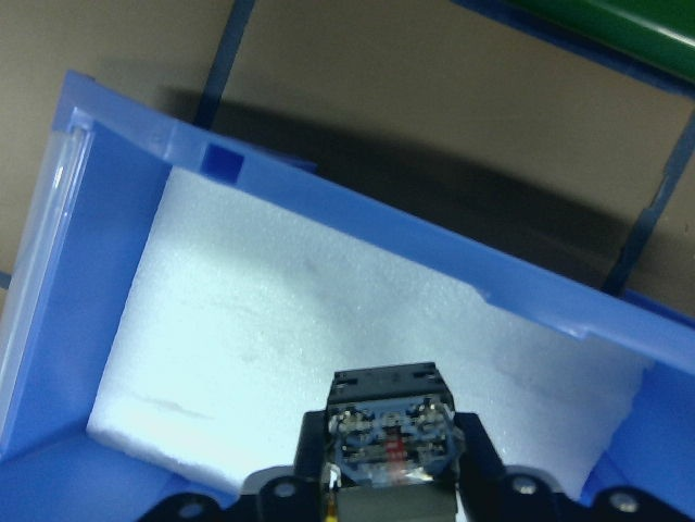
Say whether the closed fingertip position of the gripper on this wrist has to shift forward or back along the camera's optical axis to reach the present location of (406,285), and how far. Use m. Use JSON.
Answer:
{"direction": "forward", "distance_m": 0.085}

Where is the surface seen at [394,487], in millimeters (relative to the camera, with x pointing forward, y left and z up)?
(134, -11, -61)

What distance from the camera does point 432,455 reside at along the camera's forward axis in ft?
0.45

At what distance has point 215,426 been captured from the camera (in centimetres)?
26.5

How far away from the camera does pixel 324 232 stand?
0.804ft

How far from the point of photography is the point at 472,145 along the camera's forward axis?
0.26 m

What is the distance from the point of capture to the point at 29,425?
23.8 centimetres

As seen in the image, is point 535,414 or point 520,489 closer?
point 520,489

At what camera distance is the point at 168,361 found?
262 mm

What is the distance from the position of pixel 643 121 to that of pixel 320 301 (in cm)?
18.8

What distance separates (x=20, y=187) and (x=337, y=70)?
187 millimetres

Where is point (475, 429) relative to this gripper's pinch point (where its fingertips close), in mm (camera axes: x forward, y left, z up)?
(-17, -23, 10)

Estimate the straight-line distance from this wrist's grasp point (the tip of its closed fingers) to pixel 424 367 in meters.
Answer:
0.03

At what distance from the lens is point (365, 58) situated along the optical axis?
258 mm

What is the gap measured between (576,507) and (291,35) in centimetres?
23.9

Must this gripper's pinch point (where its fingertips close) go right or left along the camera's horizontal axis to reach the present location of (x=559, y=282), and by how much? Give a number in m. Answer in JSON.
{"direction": "right", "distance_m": 0.047}

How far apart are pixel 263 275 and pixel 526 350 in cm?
13.5

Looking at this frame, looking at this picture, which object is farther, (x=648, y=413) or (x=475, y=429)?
(x=648, y=413)

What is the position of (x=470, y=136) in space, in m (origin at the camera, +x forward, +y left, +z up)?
(0.261, -0.062, 0.064)

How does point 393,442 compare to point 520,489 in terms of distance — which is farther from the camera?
point 393,442

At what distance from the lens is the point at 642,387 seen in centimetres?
25.0

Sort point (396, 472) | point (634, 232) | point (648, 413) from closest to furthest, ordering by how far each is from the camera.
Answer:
1. point (396, 472)
2. point (648, 413)
3. point (634, 232)

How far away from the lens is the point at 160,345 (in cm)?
26.1

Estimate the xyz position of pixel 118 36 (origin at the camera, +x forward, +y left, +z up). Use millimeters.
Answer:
(262, 122, 117)

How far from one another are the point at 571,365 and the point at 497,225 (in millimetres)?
80

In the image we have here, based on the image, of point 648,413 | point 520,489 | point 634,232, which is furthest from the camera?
point 634,232

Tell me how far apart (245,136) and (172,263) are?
7.7cm
